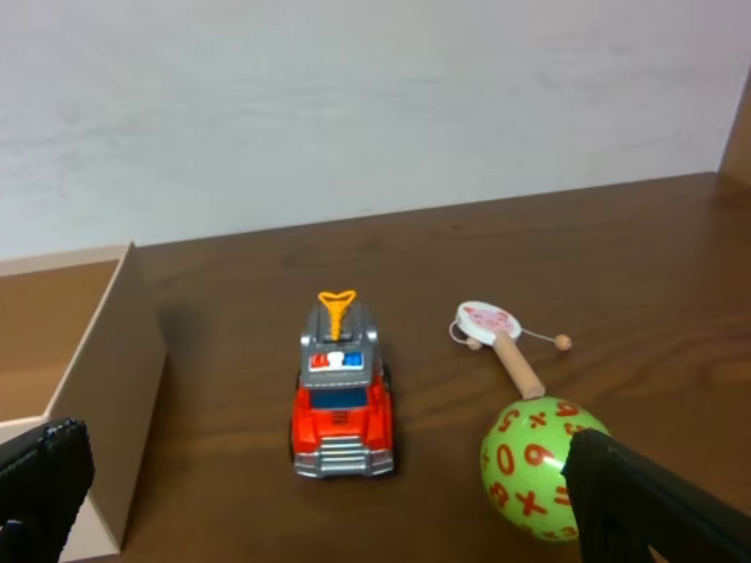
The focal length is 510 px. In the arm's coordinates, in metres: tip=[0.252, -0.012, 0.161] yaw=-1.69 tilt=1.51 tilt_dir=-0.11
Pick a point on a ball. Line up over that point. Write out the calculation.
Ball: at (528, 438)
Going straight down, the gripper lands: below the image
Offset right in the image ≈ 0.078 m
Offset up in the image ≈ 0.106 m
Image right, in the arm's axes = (cos(yaw), sin(yaw)) = (cos(-1.69), sin(-1.69)) = (-0.119, -0.993)
Image up, in the arm's axes = (-sin(yaw), cos(yaw)) = (0.993, -0.119)
Move = offset right × image right + offset up × image up = 0.078 × (-0.119, -0.993) + 0.106 × (0.993, -0.119) = (0.096, -0.090) m
Target = tip + move = (0.252, -0.012) + (0.096, -0.090) = (0.348, -0.102) m
Length of the move = √(0.096² + (-0.090)²) = 0.132 m
Lined up before the move (within 0.02 m)? 0.132 ≥ 0.02, so no
